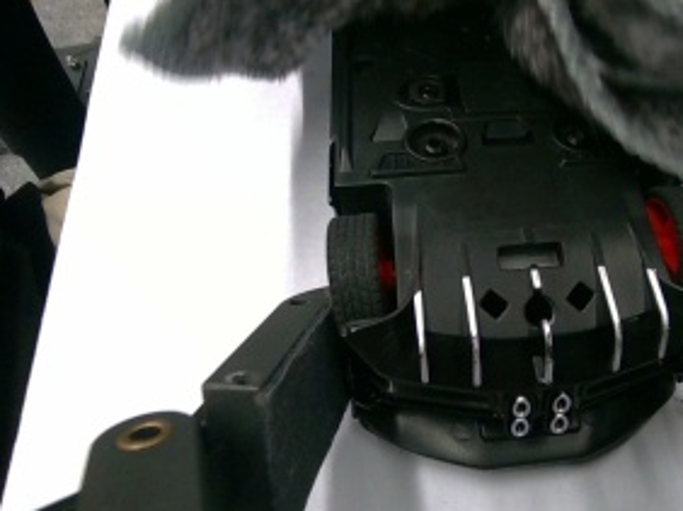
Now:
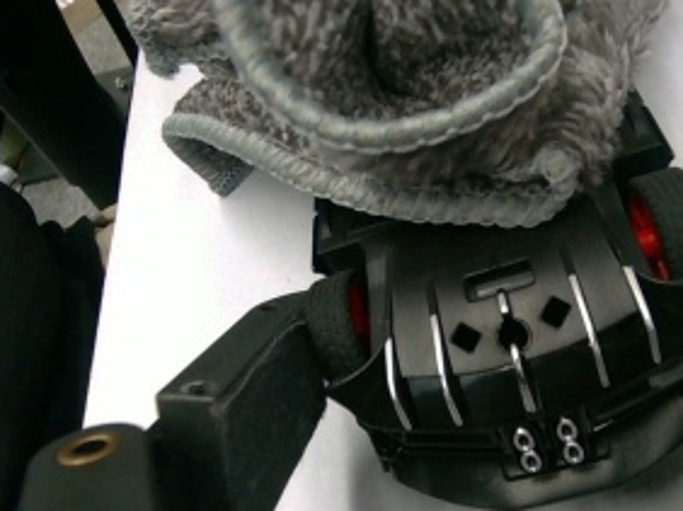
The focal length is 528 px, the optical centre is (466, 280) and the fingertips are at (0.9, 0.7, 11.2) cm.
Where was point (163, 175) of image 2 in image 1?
[130, 126]
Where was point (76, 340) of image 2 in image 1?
[15, 306]
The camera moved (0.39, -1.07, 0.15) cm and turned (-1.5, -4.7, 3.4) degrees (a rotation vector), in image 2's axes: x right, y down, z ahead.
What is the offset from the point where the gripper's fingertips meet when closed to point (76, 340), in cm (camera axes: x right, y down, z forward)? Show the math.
Same point in image 1: (15, 306)
Lens distortion: small
Without the rotation = (15, 306) rotated by (1.5, 4.7, -3.4) degrees = (87, 315)
Disparity in y = 315 - 340 = -25 px
Pixels from centre = 315 - 280 = 35 px
Depth = (focal length × move down - pixels from centre × move ahead) / disparity = (528 × (-1.07) - 35 × 0.15) / (-25) = (-564.96 - 5.25) / (-25) = -570.21 / (-25) = 22.8 cm
Right of the camera ≈ -17.0 cm
Down from the camera ≈ 2.6 cm
Offset = (right, down, depth) - fingertips = (-17.0, 2.6, 22.8) - (0.9, 0.7, 11.2) = (-17.9, 1.9, 11.6) cm
Would closing now pinch that exact spot? no
